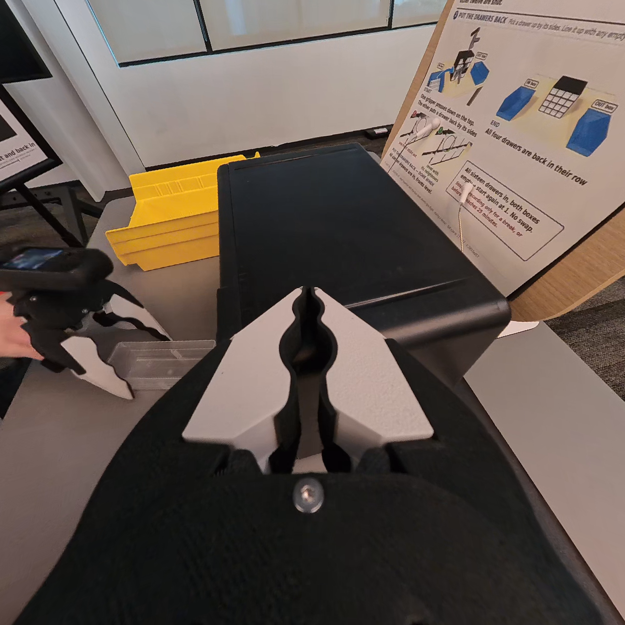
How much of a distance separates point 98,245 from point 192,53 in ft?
8.112

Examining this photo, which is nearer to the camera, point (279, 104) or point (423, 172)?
point (423, 172)

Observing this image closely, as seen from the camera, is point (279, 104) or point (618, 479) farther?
point (279, 104)

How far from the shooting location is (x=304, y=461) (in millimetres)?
293

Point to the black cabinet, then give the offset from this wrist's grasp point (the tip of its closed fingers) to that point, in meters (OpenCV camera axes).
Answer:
(338, 230), offset (0.021, -0.048, 0.042)

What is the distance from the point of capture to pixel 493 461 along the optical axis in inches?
2.33

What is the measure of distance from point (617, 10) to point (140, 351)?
0.565 metres

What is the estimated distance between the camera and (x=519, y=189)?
22.7cm

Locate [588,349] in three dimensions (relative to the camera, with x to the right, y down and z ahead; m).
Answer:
(1.156, 0.156, 1.100)

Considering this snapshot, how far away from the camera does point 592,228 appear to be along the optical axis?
184mm

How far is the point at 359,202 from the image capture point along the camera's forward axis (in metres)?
0.218

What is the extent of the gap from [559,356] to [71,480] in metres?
0.618

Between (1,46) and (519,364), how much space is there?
1.772 m

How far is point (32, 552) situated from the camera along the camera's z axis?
25.9cm

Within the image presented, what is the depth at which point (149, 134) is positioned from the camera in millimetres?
2338

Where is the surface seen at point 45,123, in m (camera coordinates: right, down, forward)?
(-1.979, -1.401, 1.940)

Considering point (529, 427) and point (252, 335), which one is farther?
point (529, 427)

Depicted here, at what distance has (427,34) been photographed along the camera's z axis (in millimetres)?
2323
